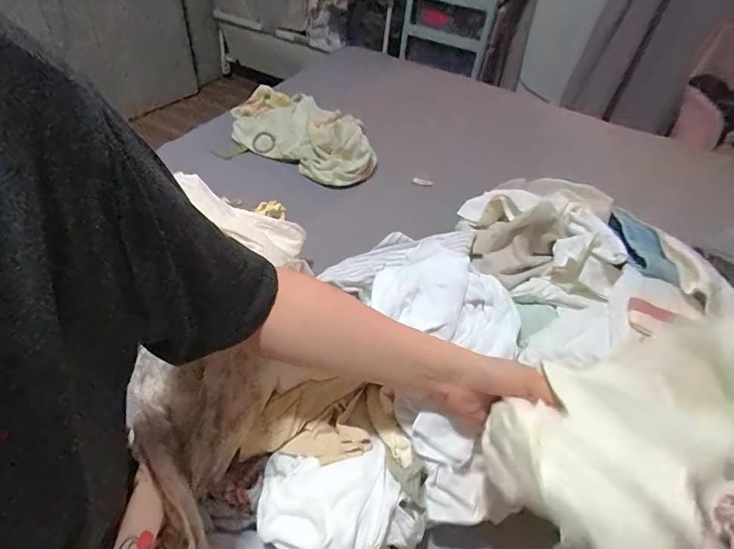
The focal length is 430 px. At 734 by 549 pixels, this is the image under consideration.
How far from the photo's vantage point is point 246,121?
41.34 inches

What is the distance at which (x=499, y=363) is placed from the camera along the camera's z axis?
42.4 cm

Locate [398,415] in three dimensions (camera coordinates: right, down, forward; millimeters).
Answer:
(37, 165, 502)

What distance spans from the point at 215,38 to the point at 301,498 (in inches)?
96.43

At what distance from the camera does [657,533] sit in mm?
292

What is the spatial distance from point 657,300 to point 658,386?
19.1 cm

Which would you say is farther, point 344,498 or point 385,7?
point 385,7

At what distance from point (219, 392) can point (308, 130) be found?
0.723m

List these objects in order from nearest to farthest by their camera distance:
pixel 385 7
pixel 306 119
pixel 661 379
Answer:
pixel 661 379 → pixel 306 119 → pixel 385 7

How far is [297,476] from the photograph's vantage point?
471 mm

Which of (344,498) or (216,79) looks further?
(216,79)

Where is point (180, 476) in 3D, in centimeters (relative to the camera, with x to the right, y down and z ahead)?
(-19.4, 21.0, 44.6)

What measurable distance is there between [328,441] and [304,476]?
4.4cm

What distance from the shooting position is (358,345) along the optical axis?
437mm

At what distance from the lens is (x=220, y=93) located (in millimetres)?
2224

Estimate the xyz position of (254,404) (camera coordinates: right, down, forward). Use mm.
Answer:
(-122, 142, 467)

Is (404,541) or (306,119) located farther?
(306,119)

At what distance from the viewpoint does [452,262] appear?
0.536 metres

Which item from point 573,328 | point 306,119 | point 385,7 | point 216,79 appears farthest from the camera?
point 216,79

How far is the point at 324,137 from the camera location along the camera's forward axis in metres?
1.003

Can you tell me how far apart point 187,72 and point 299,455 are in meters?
2.367

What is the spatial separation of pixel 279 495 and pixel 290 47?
2193 mm

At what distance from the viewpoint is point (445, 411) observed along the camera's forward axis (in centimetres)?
47.3
